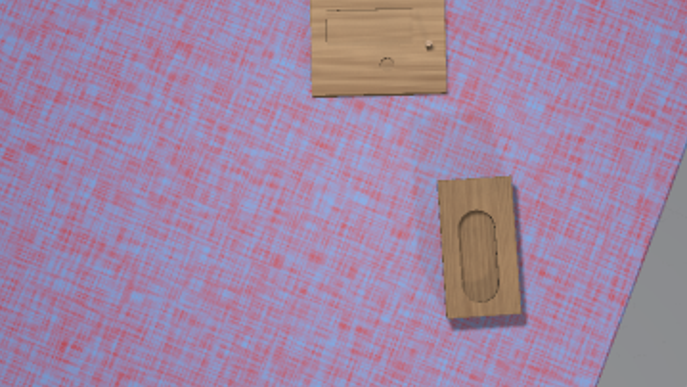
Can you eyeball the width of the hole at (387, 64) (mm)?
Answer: 10
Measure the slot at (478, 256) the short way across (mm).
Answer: 23
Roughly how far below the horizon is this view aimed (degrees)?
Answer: 84
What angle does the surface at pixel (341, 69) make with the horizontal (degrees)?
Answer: 0
